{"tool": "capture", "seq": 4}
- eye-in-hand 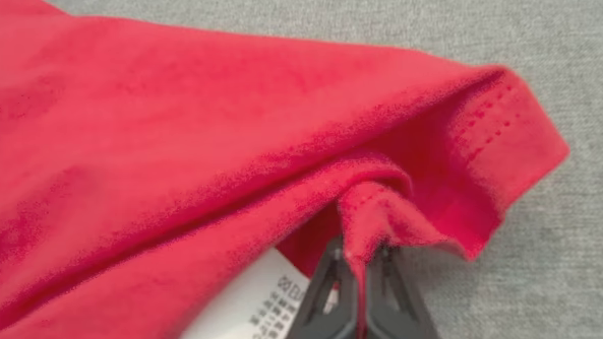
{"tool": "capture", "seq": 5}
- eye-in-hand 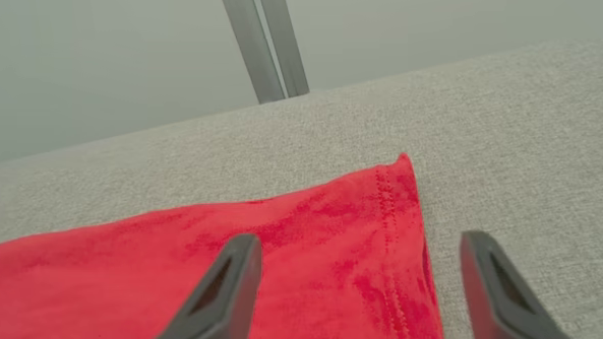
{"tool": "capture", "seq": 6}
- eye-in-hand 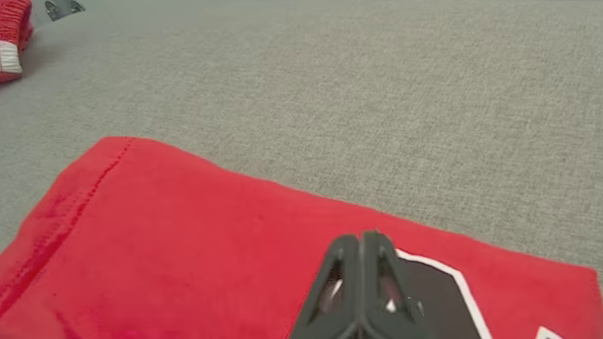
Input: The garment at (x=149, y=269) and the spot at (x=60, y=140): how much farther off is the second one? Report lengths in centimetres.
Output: 14.5 cm
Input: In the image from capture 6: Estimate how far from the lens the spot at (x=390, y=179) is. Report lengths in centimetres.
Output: 21.9 cm
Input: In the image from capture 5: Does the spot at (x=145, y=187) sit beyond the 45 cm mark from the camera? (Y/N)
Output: N
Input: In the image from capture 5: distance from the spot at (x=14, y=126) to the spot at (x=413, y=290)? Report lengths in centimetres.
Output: 73.4 cm
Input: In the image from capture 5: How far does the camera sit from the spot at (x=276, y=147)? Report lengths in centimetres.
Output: 32.1 cm
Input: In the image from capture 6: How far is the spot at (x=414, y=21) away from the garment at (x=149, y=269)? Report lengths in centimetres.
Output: 24.5 cm
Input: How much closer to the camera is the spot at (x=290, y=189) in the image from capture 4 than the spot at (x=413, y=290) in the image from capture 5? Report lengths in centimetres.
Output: 7.8 cm
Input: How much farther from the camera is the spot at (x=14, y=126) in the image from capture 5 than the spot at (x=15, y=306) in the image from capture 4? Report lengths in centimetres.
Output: 64.7 cm
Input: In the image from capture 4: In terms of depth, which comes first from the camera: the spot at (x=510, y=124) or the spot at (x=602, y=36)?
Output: the spot at (x=510, y=124)
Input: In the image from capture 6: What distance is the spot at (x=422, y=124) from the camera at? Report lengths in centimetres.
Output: 24.1 cm
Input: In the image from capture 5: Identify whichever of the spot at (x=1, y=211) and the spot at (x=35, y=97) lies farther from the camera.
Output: the spot at (x=35, y=97)
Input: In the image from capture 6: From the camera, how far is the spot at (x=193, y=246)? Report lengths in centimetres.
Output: 18.6 cm
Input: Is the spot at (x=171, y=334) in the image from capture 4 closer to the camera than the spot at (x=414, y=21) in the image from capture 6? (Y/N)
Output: Y
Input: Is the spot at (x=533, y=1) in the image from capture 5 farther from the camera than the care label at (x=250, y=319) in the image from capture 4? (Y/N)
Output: Y
